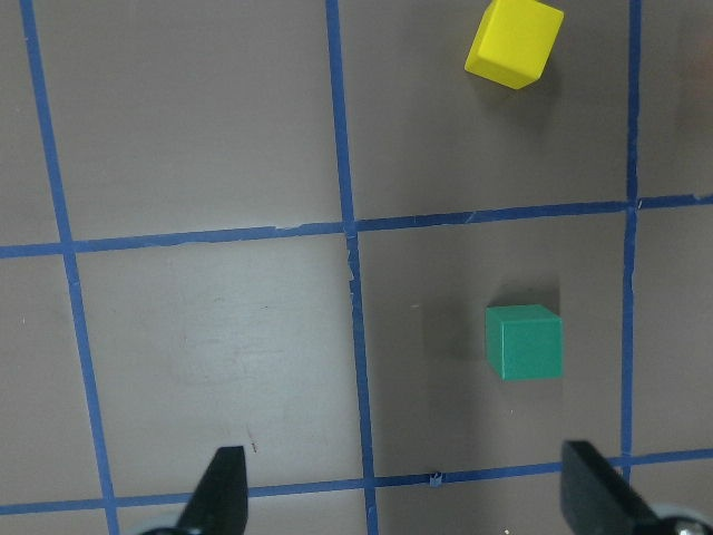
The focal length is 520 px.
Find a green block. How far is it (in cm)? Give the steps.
Location: (524, 333)
Opposite edges: (486, 342), (562, 342)
Size in the image = 562 - 486 = 76 px
Actual size ≈ 6.2 cm
Depth = focal length · actual size / size in the image = 520 · 6.2 / 76 = 42.4 cm
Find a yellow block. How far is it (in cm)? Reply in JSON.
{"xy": [516, 36], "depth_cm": 37.2}
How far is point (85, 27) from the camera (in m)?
0.409
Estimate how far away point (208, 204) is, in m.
0.435
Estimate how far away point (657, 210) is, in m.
0.446
